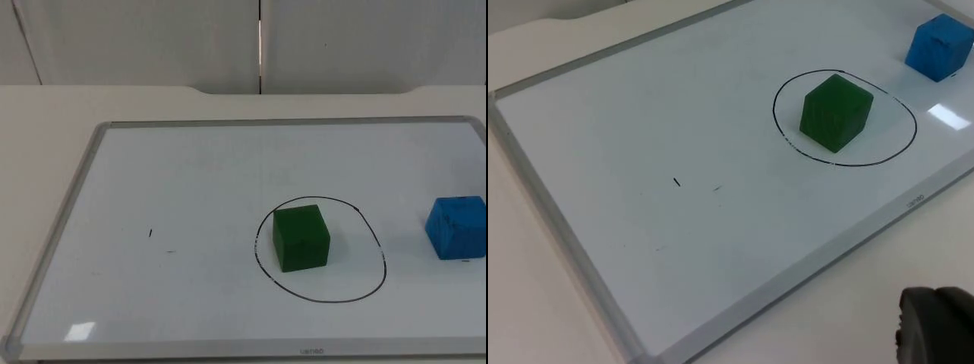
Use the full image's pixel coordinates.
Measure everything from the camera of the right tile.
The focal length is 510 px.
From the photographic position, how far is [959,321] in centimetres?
9.8

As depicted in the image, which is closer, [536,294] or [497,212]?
[536,294]

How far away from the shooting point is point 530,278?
0.429 metres

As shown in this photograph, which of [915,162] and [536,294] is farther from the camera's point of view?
[915,162]

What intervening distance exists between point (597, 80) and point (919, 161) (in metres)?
0.368

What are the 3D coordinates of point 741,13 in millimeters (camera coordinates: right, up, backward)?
(15, 227, -689)

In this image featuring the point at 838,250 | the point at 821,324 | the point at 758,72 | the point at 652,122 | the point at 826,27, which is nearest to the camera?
the point at 821,324

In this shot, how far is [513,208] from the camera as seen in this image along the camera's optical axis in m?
0.477

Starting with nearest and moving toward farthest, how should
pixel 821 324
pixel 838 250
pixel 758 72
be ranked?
pixel 821 324, pixel 838 250, pixel 758 72

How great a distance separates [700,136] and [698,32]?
7.62 inches

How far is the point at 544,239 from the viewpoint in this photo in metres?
0.455

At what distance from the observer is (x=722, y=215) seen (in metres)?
0.469

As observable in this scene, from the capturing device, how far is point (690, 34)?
2.162 feet

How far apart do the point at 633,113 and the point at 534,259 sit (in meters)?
0.195

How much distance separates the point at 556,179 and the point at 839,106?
284mm

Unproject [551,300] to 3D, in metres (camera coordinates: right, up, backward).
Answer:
(-0.145, -0.096, -0.416)

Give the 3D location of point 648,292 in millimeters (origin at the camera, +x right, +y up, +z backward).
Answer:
(-67, -92, -418)

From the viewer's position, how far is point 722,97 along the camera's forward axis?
57.7 centimetres

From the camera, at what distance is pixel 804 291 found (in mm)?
419

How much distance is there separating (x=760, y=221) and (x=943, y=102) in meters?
0.265

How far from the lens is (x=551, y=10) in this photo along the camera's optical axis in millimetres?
700

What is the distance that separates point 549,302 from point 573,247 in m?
0.054

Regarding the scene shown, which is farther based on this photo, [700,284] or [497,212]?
[497,212]
